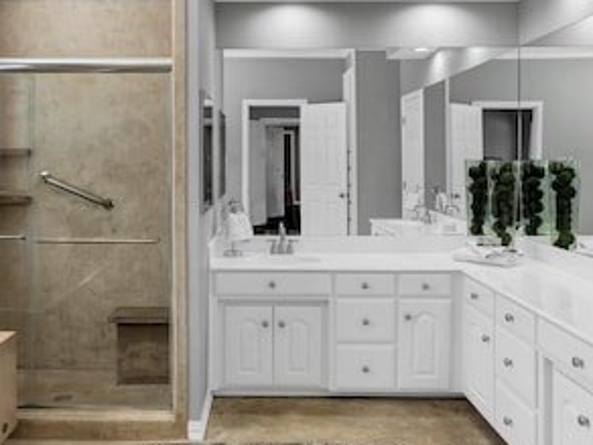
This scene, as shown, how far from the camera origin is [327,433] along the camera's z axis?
329 centimetres

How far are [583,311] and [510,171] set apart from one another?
1238mm

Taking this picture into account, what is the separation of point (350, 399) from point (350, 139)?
4.87 ft

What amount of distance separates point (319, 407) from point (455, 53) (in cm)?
218

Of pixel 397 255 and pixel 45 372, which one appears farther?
pixel 397 255

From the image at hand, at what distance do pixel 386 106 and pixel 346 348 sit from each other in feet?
4.71

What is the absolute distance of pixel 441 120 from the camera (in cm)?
390

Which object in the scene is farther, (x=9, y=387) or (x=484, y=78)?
(x=484, y=78)

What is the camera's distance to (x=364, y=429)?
336 centimetres

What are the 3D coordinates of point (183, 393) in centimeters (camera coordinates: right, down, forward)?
(-55, 81, 315)

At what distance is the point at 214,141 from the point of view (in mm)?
3597

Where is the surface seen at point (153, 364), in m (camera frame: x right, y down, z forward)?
(-0.75, 0.73, 3.39)

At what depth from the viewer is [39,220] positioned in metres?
3.25

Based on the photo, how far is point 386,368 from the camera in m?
3.62

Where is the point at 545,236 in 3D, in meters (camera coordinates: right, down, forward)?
(1.30, 0.06, 3.60)

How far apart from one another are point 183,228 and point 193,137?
43 cm

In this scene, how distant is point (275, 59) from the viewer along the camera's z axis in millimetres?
3905

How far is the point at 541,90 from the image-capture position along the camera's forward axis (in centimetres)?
348

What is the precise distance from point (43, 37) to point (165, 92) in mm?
1293

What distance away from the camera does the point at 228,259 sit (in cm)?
366

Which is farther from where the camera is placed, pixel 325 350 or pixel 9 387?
pixel 325 350
